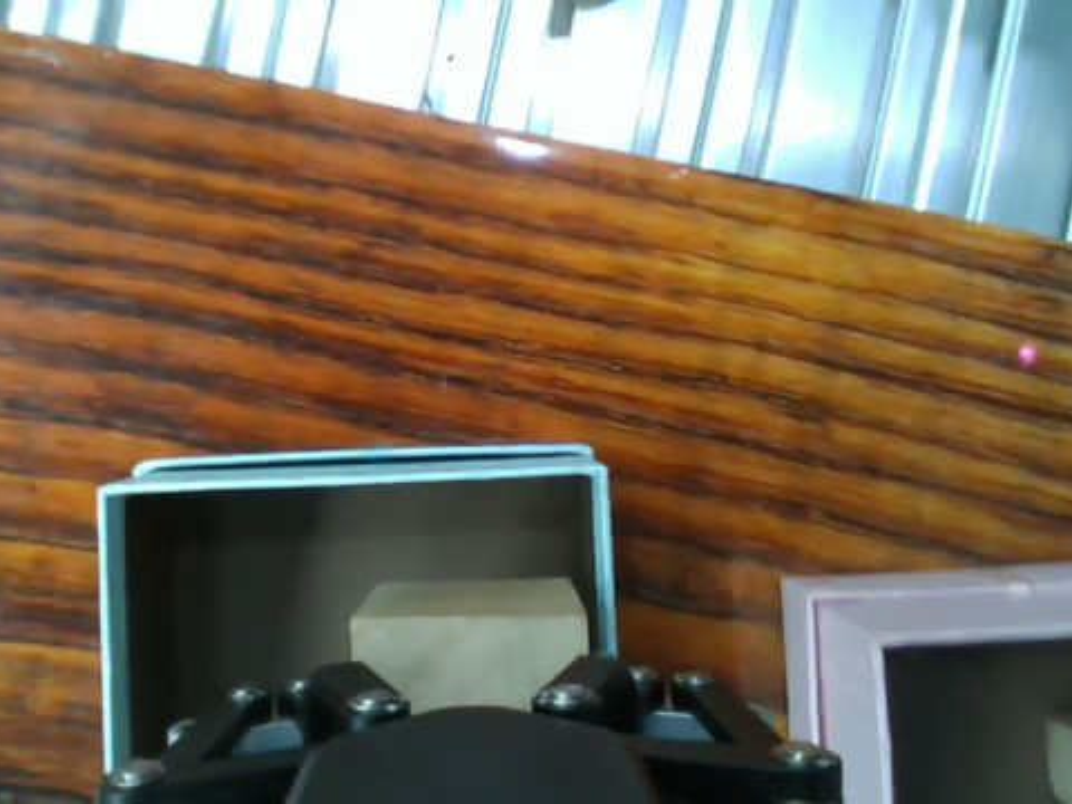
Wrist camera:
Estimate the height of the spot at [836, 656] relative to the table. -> 5.6 cm.
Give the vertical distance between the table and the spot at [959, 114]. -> 0.0 cm.
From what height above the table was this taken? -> 36.5 cm.
